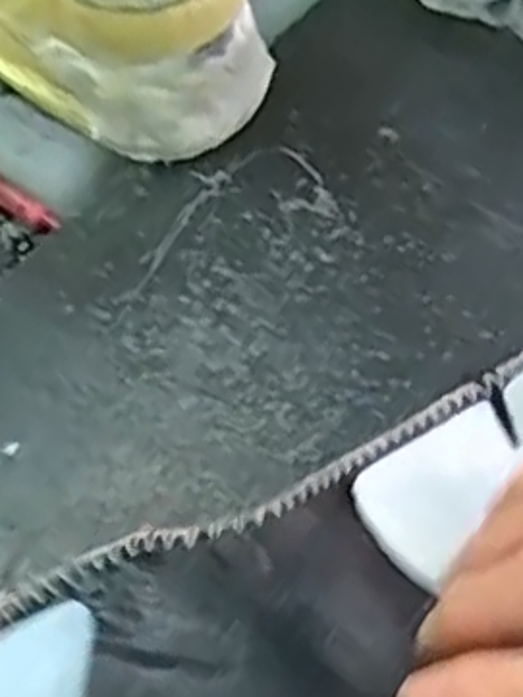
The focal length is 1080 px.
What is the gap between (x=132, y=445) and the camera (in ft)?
1.235

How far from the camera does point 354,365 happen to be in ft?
1.278

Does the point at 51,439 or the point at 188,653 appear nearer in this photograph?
the point at 188,653

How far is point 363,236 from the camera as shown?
1.399 ft

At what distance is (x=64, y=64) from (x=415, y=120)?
150 mm

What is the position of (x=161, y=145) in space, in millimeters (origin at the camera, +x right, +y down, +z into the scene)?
(-42, -85, 451)

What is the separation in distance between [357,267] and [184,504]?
0.389 ft

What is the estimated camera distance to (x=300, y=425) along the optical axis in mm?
376

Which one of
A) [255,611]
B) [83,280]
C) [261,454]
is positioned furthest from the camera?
[83,280]

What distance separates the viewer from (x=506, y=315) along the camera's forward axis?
15.62 inches

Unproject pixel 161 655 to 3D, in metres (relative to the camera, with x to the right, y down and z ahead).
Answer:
(-0.025, 0.078, 0.280)

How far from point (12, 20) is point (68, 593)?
267mm

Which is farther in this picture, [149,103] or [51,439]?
[149,103]

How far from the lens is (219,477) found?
0.366 meters

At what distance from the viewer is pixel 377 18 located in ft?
1.724

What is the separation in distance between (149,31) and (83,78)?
0.044 metres

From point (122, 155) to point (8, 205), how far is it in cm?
5.7

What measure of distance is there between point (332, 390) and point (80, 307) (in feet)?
0.343

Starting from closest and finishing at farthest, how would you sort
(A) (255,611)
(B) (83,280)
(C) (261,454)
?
(A) (255,611) < (C) (261,454) < (B) (83,280)

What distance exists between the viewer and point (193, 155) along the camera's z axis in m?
0.458

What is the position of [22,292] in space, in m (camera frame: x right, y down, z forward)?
(-0.093, -0.022, 0.420)

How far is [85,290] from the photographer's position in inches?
16.53

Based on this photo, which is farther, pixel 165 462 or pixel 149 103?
pixel 149 103
